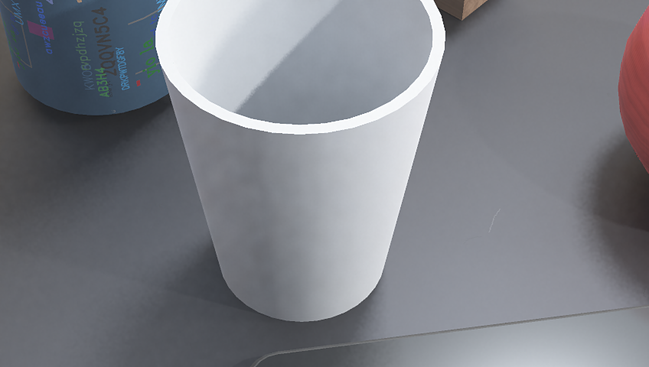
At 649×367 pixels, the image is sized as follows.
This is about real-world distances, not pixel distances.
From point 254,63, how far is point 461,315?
9.3 centimetres

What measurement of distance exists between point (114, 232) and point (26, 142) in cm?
5.0

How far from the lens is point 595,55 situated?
0.421m

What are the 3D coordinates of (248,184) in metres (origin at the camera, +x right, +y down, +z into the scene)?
(-0.019, 0.000, 0.291)

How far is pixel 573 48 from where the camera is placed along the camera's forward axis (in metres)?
0.423

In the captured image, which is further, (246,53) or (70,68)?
(70,68)

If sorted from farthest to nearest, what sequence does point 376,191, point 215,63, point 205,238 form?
point 205,238 > point 215,63 > point 376,191

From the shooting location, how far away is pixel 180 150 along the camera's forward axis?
388 mm

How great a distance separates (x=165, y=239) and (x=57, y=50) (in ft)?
0.224

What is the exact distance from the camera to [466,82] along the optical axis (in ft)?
1.347

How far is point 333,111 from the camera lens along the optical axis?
34.9 cm

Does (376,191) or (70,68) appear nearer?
(376,191)

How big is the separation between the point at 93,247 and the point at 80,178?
29 mm

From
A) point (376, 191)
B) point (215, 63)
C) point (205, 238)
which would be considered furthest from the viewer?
point (205, 238)

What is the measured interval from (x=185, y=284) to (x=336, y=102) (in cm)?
6.9

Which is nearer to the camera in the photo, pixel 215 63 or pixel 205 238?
pixel 215 63

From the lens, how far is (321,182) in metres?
0.287

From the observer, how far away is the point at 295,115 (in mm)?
352

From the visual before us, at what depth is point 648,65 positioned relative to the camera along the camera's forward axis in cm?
33.9

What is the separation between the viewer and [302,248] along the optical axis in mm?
311

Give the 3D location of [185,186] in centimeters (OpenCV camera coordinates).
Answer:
(-4.4, 0.1, 37.8)

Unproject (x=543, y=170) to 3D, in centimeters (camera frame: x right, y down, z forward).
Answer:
(7.0, -0.4, 38.3)

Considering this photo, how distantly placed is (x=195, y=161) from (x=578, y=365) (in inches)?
4.62
